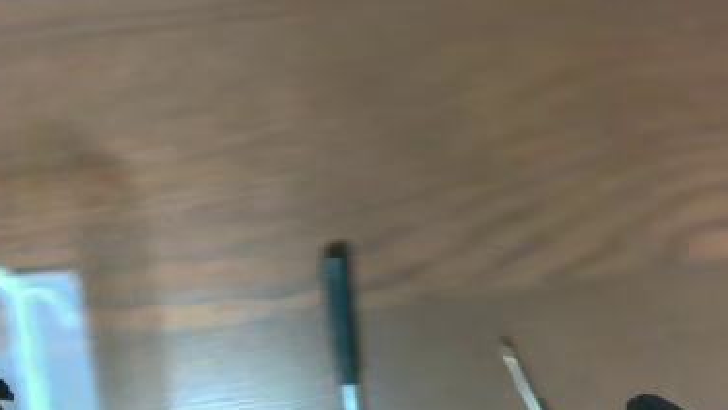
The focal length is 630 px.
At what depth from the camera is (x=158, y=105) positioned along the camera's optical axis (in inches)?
15.58

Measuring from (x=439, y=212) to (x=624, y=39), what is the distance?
0.509 feet

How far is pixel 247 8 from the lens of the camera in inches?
15.65

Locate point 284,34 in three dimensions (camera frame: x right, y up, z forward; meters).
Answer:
(-0.051, 0.108, 0.398)

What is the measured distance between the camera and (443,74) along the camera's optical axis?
0.400m

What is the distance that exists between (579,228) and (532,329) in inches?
2.71

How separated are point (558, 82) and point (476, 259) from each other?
0.395ft

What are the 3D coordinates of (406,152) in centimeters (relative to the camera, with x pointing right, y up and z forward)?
(2.6, 3.3, 39.9)

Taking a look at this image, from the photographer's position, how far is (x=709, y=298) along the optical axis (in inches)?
15.85

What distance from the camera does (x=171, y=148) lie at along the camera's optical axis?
1.298 ft

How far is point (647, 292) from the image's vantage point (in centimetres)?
40.2

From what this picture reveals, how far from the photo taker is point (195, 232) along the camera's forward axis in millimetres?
395

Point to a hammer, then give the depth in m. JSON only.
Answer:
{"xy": [346, 379], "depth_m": 0.393}

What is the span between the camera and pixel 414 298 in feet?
1.307

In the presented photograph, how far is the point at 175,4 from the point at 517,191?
0.808 ft
